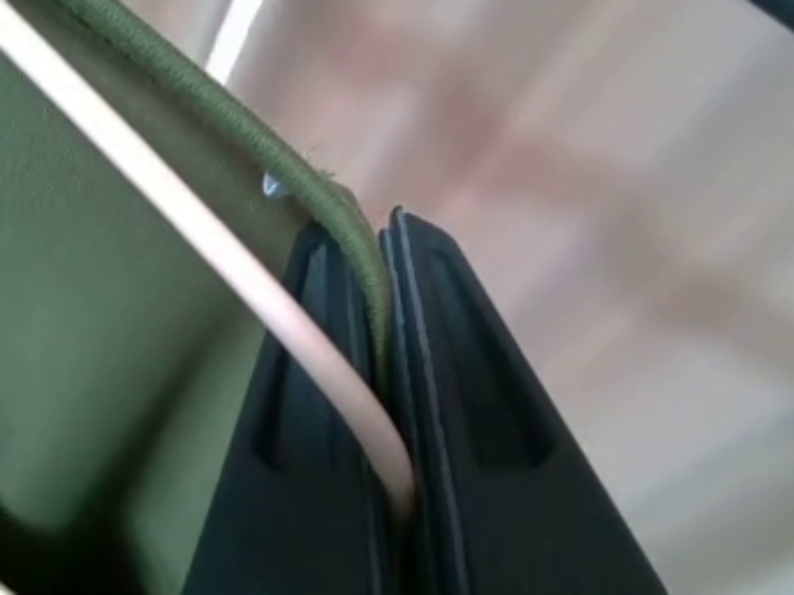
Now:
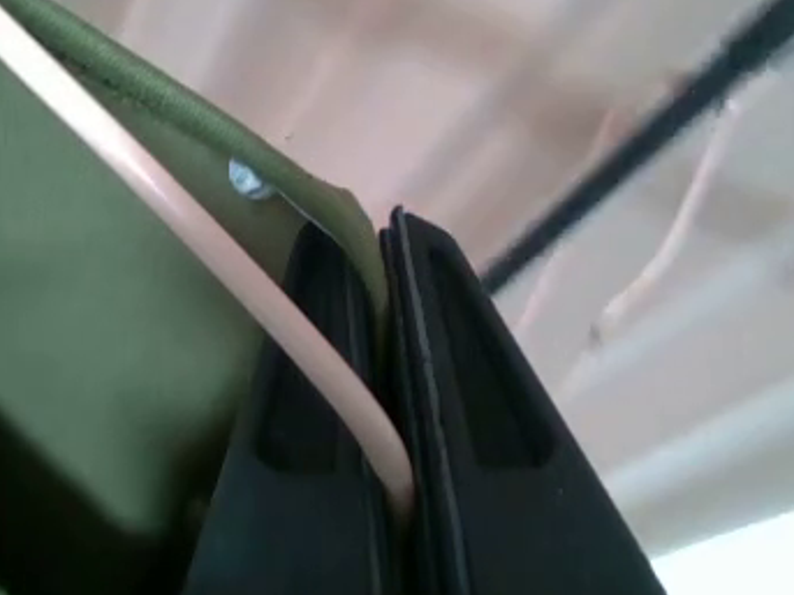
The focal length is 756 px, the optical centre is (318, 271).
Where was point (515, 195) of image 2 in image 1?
out of view
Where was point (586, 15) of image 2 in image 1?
out of view
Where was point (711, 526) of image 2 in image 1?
out of view
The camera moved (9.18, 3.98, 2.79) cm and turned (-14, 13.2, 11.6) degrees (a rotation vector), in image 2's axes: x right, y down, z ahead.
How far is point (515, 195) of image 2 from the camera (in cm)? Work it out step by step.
Same point in image 1: out of view, so can't triangulate
Depth ~ 72.1 cm
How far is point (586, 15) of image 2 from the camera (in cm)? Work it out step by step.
Same point in image 1: out of view, so can't triangulate
Depth ~ 56.8 cm
